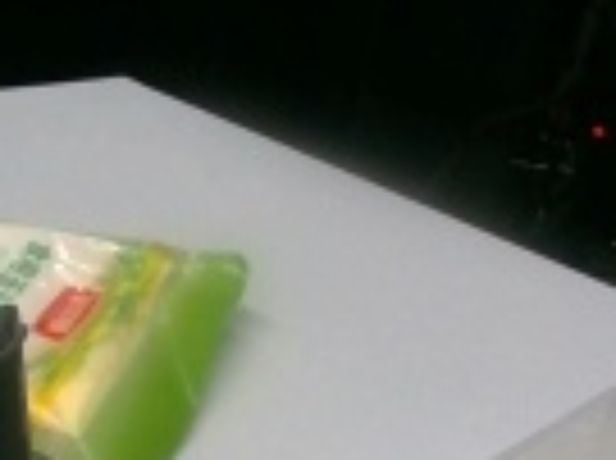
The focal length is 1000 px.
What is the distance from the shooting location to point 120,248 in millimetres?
447

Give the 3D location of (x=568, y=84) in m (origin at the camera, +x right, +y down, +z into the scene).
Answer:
(0.560, -0.311, 2.152)

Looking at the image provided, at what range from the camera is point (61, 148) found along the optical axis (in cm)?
66.0

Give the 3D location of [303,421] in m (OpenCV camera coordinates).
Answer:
(-0.002, 0.078, 0.396)

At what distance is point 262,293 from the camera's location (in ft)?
1.630

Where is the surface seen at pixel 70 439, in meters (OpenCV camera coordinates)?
(-0.080, 0.071, 0.333)

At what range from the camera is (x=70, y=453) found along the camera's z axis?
0.334 metres

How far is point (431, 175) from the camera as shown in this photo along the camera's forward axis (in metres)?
1.606

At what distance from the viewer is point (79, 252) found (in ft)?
1.427

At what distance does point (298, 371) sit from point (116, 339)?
8.6 cm

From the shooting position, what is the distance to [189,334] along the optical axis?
0.403 metres

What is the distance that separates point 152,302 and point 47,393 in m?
0.074

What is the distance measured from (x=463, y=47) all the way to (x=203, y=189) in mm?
985

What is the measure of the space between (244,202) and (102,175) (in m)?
0.090

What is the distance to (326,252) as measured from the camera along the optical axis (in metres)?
0.557

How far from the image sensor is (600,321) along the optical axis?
528 mm

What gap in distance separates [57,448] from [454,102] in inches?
51.03

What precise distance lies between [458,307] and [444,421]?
11.3 cm
